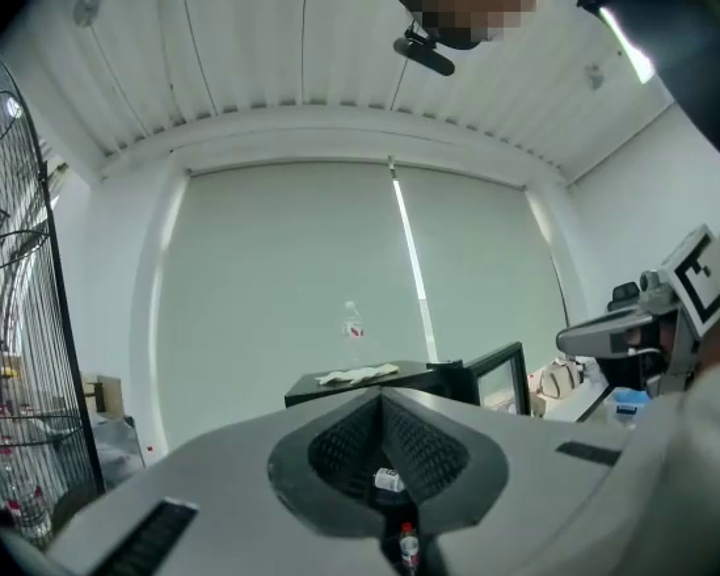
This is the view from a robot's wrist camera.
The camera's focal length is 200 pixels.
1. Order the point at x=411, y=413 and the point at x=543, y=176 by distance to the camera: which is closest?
the point at x=411, y=413
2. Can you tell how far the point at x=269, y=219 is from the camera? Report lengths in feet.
4 ft
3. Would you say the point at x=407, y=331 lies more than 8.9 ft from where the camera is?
no
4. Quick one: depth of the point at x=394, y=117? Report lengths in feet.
5 ft
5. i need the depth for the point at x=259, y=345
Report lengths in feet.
4 ft
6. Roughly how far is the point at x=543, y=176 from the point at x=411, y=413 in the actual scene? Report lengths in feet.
11 ft
